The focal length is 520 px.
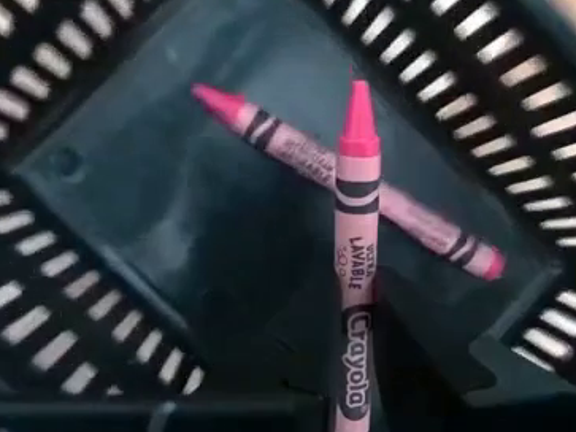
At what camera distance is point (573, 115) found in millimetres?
98

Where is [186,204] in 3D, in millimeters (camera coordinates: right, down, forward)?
(-26, -3, 133)

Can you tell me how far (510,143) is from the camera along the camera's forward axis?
11.9cm

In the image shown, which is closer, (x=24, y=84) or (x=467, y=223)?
(x=24, y=84)

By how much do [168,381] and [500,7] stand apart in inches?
4.06

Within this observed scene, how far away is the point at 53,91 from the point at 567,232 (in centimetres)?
13.3

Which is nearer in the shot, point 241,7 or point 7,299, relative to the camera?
point 7,299

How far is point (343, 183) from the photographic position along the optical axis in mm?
96

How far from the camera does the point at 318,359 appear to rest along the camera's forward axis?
0.067 m

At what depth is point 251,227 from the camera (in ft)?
0.442

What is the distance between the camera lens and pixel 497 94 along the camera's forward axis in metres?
0.109

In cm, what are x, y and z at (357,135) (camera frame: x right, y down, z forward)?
(1.3, -1.5, 9.4)

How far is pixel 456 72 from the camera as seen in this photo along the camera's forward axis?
0.113 metres

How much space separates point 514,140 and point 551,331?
0.053 m

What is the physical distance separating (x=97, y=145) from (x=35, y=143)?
14 mm

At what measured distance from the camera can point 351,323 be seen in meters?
0.103

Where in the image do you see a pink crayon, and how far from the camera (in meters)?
(353,226), 0.098 meters
